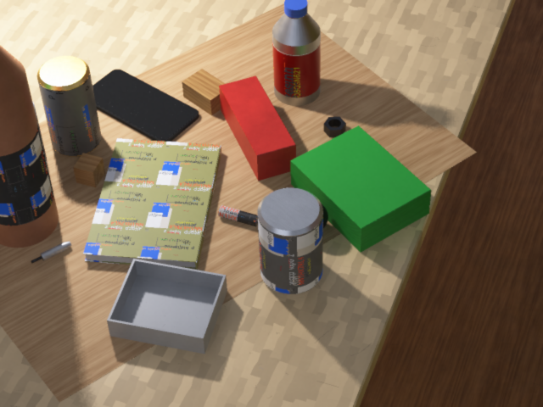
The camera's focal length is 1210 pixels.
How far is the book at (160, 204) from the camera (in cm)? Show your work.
Physical size ≈ 14.1 cm
Edges: (101, 192), (208, 214)
Size in pixels = √((208 − 101)² + (214 − 192)²) = 109 px
Distance from the camera = focal length × physical size / size in pixels = 1210 × 14.1 / 109 = 156.5 cm
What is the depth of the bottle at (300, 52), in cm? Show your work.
Physical size ≈ 6.1 cm
Edges: (273, 52), (320, 52)
Size in pixels = 320 − 273 = 47 px
Distance from the camera = focal length × physical size / size in pixels = 1210 × 6.1 / 47 = 157.0 cm
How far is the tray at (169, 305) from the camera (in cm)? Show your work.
Physical size ≈ 11.8 cm
Edges: (117, 295), (218, 315)
Size in pixels = √((218 − 117)² + (315 − 295)²) = 103 px
Distance from the camera = focal length × physical size / size in pixels = 1210 × 11.8 / 103 = 138.6 cm
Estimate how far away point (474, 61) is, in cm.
169.0
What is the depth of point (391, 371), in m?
2.10
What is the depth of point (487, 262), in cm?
226.1
